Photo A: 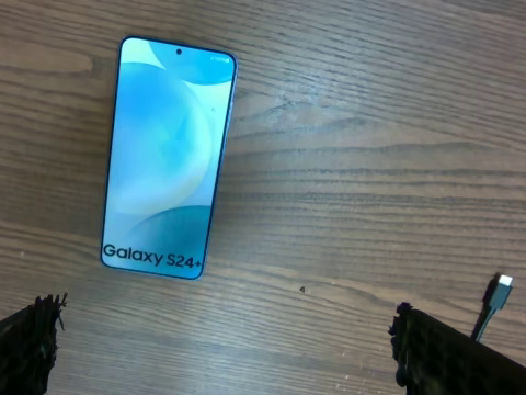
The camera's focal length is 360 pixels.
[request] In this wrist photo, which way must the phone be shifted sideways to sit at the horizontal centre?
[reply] right
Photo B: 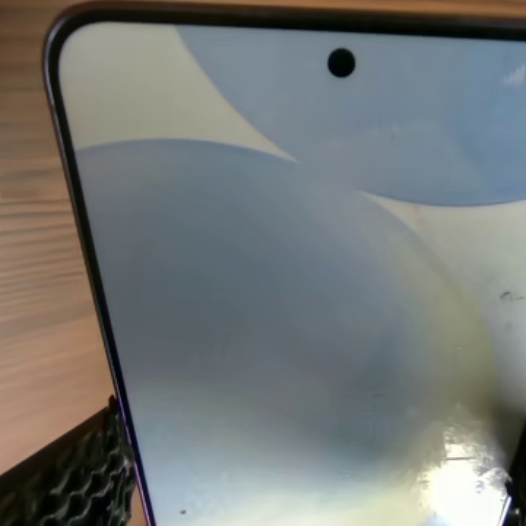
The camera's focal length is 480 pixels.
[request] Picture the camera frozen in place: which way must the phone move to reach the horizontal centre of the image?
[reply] left
